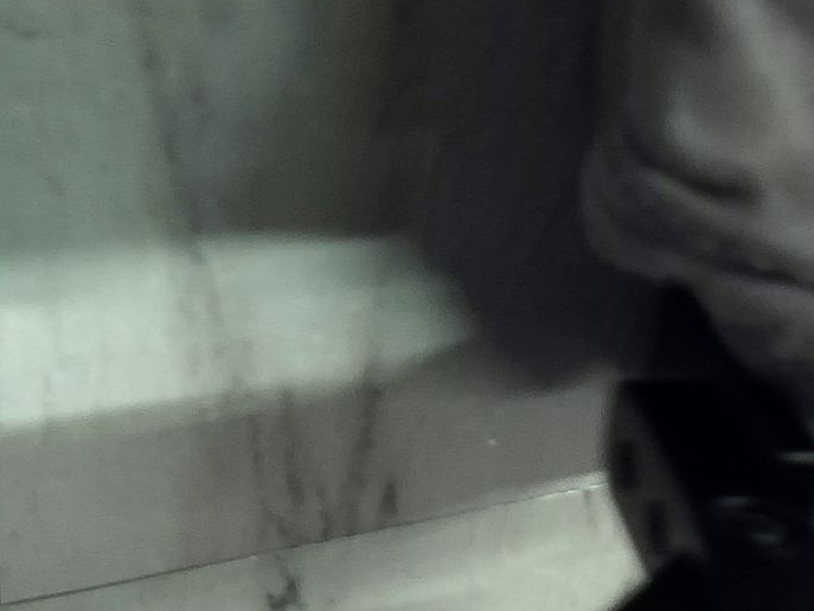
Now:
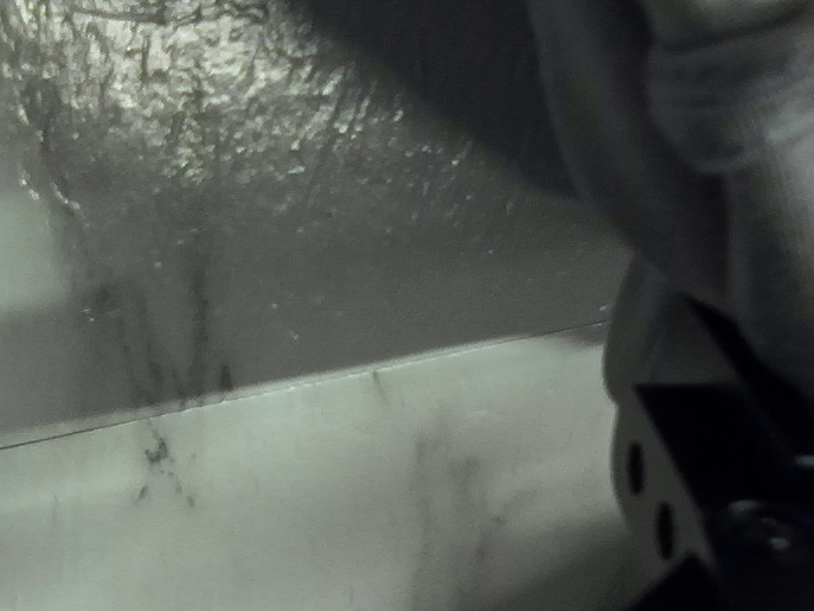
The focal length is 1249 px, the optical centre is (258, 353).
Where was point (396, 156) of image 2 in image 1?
hidden
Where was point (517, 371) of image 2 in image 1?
hidden
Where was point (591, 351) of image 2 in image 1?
out of view
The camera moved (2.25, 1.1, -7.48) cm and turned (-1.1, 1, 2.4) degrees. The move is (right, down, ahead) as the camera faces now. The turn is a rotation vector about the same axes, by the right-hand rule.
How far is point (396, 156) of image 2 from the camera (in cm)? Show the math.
In image 1: hidden, so can't triangulate
Estimated depth ≈ 23.0 cm
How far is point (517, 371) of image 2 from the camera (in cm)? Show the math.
In image 1: hidden, so can't triangulate
Estimated depth ≈ 28.4 cm
